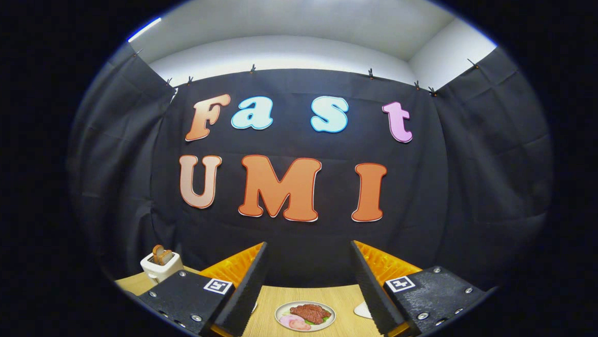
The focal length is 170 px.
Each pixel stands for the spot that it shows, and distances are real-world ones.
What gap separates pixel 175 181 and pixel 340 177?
35.70 inches

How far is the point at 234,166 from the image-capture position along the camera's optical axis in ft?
2.56

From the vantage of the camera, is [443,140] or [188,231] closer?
[188,231]

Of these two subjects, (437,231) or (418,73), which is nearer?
(437,231)

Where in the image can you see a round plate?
(305, 316)

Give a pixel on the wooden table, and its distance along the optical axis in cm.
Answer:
[344, 296], 47.9 cm

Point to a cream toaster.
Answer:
(161, 267)

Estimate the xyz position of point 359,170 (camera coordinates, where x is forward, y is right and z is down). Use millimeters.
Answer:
(768, 290, 11)

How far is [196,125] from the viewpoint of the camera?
84.0 cm

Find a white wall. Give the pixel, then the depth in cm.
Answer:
[285, 50], 103.1 cm

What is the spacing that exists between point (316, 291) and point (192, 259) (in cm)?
72.9

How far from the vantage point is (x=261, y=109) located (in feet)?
2.79

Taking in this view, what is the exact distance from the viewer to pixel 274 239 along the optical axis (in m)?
0.70

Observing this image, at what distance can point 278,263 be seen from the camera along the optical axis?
676 mm

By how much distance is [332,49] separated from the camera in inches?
41.54

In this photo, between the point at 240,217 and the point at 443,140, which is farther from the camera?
the point at 443,140

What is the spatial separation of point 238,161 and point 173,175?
0.45 m

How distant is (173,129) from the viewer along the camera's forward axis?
84.3 centimetres

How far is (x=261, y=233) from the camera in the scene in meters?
0.71

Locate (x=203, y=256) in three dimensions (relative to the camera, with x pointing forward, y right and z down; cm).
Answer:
(70.0, -54.6, 54.9)

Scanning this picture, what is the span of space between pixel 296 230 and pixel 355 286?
430 millimetres
